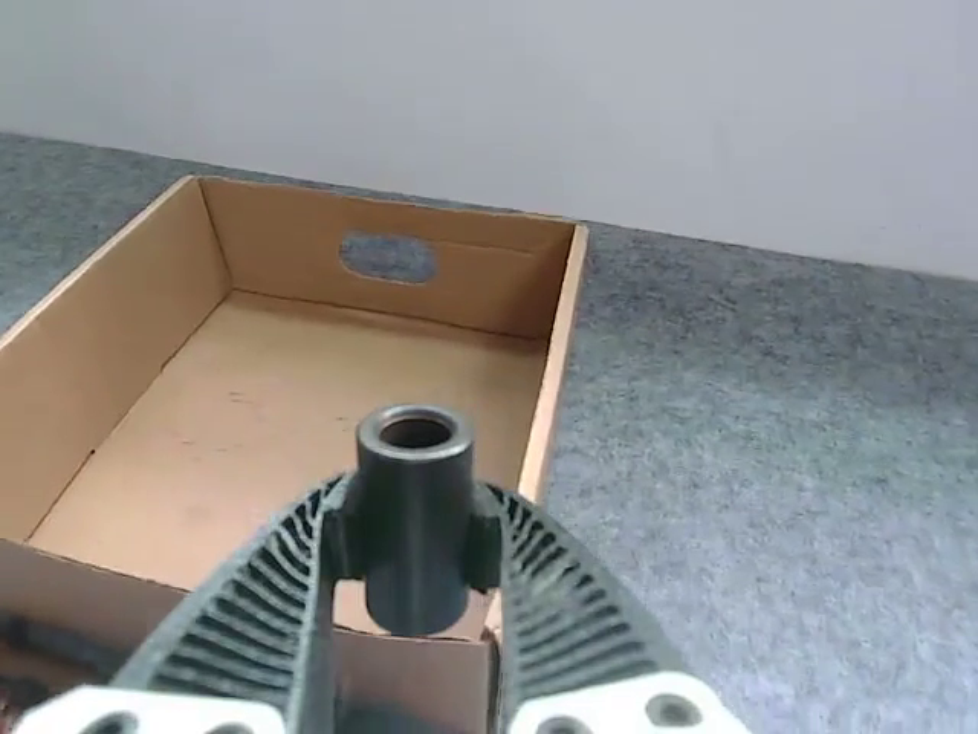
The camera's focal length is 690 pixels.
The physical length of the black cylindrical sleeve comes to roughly 0.038 m.
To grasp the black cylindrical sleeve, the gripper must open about 0.018 m.
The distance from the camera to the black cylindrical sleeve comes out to 0.104 m.
